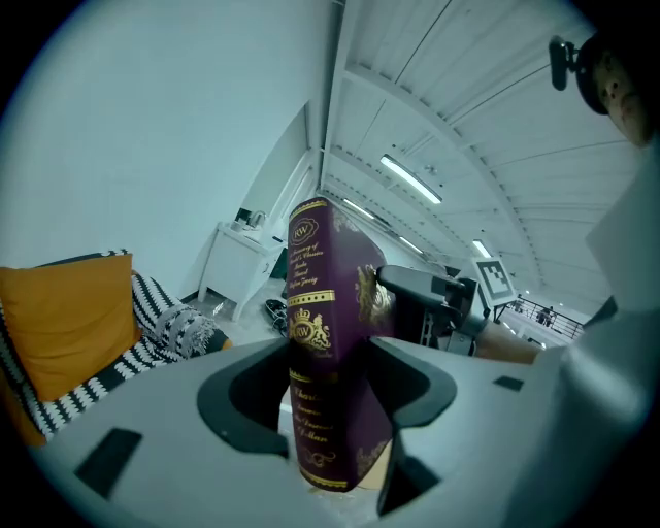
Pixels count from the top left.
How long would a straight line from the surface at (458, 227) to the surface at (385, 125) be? about 2.79 metres
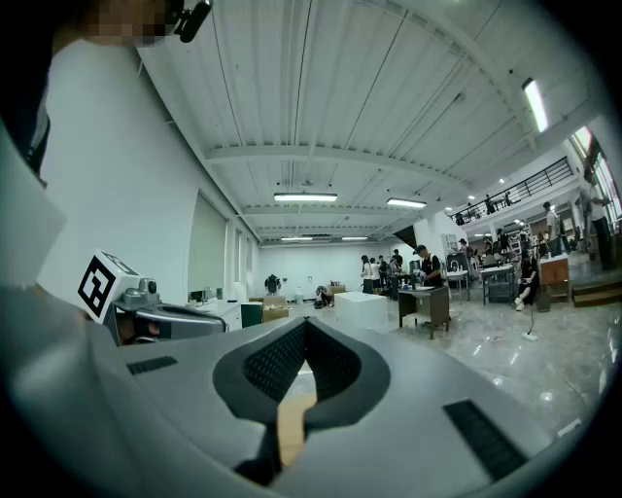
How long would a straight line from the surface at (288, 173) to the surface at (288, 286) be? about 3.75 metres
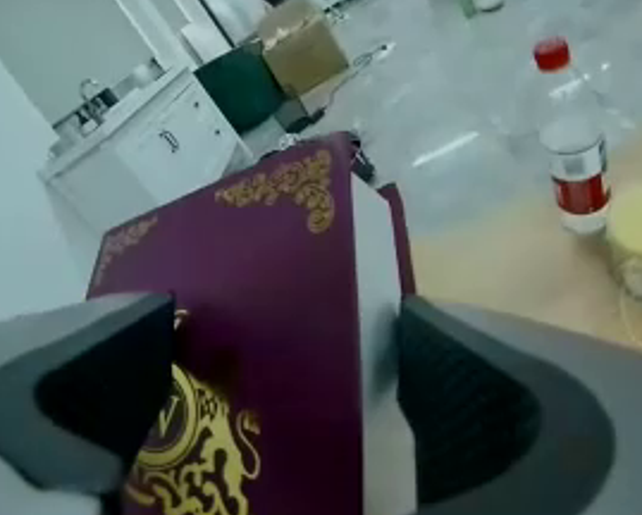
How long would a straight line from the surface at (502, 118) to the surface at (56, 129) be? about 2.23 metres
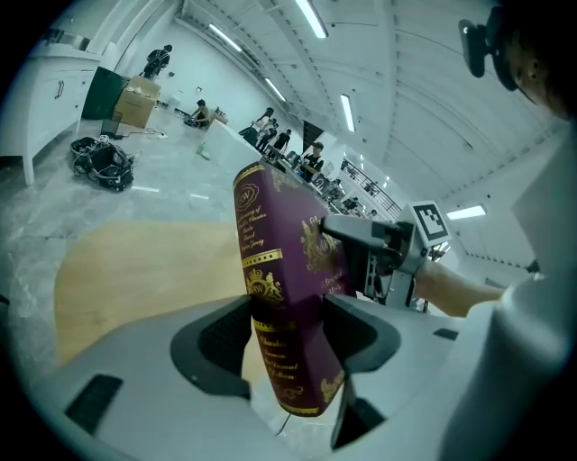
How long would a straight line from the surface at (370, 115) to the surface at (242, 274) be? about 3.79 metres
